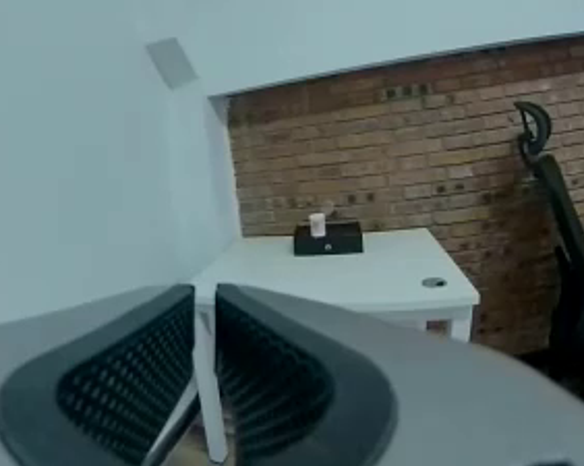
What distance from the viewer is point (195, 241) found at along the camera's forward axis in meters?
1.279

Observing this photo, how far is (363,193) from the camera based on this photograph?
4.385 feet

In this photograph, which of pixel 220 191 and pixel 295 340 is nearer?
pixel 295 340

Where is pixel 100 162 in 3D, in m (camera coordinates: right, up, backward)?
(-0.565, 0.188, -0.798)

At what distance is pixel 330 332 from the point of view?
87mm

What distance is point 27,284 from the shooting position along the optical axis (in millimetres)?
583

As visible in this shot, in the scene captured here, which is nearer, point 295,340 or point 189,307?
point 295,340

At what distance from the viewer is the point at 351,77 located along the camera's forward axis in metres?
1.214

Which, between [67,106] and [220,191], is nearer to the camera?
[67,106]

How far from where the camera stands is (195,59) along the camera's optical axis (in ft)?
3.568

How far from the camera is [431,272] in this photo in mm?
935

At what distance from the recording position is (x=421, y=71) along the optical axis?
116.5cm

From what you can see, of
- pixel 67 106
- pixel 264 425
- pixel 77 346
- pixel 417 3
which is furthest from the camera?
pixel 417 3

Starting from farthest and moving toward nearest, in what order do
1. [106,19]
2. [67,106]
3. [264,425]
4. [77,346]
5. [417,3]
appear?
[417,3]
[106,19]
[67,106]
[264,425]
[77,346]

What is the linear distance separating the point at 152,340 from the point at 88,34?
3.376 feet

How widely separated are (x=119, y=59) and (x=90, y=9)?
20.1 centimetres

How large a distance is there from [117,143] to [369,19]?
102.6 centimetres

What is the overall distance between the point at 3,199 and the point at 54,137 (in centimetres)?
22.2

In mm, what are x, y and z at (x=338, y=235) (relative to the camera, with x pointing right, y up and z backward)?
(164, -9, -1152)

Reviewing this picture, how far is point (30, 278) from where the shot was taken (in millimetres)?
588

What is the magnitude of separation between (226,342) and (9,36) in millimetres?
851

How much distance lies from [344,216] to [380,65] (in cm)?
62.7

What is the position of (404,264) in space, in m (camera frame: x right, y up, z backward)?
(0.348, -0.103, -1.017)
